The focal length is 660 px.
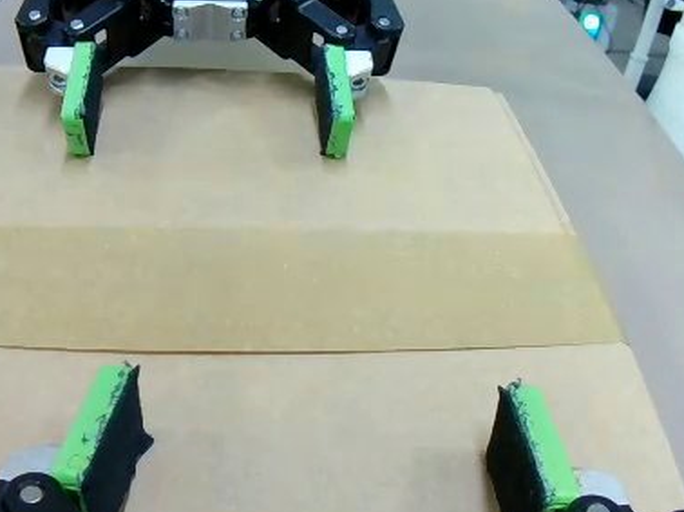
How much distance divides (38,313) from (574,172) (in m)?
0.375

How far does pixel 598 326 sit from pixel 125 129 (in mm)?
179

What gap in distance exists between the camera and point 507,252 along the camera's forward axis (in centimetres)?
21.0

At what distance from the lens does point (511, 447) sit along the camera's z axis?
128 millimetres

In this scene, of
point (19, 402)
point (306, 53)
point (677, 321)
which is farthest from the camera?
point (677, 321)

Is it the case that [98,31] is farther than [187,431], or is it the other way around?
[98,31]

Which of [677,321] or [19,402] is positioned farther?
[677,321]

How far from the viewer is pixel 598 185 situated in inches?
17.10

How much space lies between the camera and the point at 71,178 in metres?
0.212

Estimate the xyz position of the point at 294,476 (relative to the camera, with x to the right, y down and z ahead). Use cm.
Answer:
(-1.0, 4.8, 13.7)

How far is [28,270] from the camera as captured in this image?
18.1cm

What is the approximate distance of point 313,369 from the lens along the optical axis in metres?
0.159

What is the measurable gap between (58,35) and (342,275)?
142mm

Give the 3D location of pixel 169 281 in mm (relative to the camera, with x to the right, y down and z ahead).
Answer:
(-50, 8, 186)

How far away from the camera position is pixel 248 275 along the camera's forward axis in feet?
0.627

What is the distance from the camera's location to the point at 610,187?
437mm

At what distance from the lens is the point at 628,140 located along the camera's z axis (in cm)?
48.6

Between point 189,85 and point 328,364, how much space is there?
153 mm

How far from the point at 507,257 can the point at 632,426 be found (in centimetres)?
7.2

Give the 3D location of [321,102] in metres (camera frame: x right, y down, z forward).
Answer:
(-0.007, -0.057, 0.237)

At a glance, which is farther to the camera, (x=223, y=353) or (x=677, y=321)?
(x=677, y=321)

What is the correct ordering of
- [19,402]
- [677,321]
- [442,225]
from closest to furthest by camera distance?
[19,402]
[442,225]
[677,321]

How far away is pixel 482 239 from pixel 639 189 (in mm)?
286
